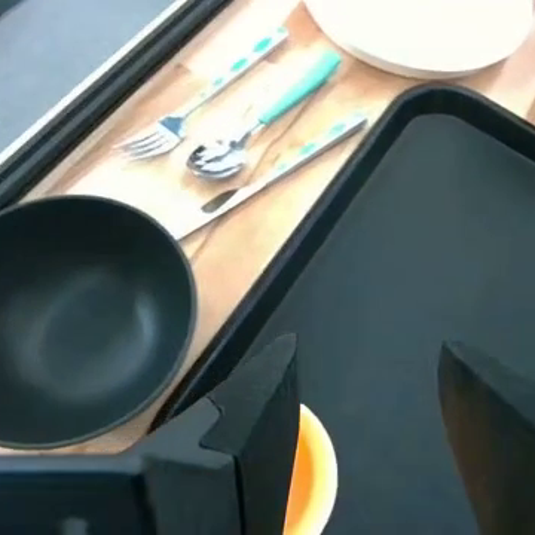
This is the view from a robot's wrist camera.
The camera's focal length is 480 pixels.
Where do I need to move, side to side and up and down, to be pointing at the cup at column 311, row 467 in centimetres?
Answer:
1.9 cm left and 14.2 cm down
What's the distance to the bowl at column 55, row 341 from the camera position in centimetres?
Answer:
34.2 cm
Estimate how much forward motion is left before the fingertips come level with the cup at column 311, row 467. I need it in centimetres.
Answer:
12.3 cm
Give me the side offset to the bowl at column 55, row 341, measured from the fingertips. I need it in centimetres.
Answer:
20.5 cm left
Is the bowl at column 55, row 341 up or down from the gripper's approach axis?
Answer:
down
